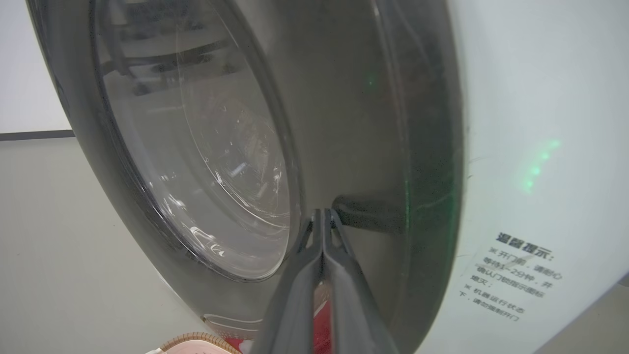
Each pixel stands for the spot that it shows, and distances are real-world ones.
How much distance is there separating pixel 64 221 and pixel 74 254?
188 millimetres

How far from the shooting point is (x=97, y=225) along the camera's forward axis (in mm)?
780

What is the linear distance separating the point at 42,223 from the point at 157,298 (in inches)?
21.87

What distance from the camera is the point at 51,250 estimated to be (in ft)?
2.230

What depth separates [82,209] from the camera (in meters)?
0.832

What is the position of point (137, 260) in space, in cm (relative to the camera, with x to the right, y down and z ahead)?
(-49.5, 23.4, 67.9)

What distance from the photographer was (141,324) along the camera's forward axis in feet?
1.749

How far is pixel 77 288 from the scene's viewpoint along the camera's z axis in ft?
1.940

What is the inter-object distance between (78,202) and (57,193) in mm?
127

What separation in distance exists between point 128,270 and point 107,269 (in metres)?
0.058

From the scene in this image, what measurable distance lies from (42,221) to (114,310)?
519mm

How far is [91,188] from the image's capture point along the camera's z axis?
93.3 cm

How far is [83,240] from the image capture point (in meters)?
0.721

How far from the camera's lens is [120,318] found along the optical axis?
540 mm

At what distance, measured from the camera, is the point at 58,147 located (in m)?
1.153

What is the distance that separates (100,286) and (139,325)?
180 mm

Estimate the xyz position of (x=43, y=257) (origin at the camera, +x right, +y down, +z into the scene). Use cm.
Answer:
(-76.5, 22.7, 65.5)

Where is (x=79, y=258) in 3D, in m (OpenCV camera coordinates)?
(-0.660, 0.230, 0.668)
